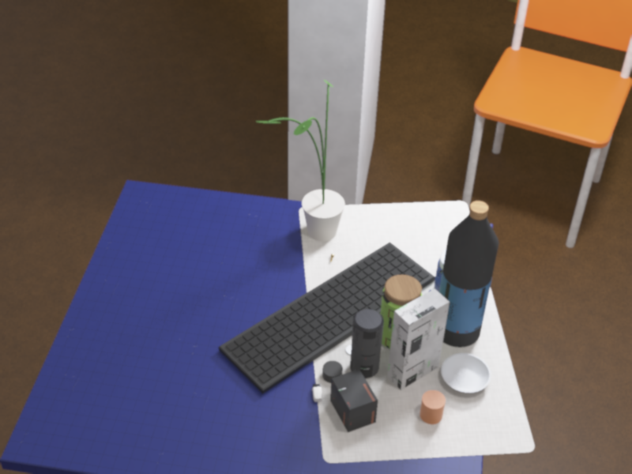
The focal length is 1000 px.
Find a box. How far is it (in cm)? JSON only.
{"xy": [353, 400], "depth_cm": 168.0}
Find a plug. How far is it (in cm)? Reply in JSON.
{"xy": [317, 393], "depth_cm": 175.5}
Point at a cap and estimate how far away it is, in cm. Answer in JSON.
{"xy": [331, 370], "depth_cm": 178.2}
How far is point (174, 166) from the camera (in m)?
3.685
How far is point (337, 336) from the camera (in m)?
1.846
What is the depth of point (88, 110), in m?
3.921
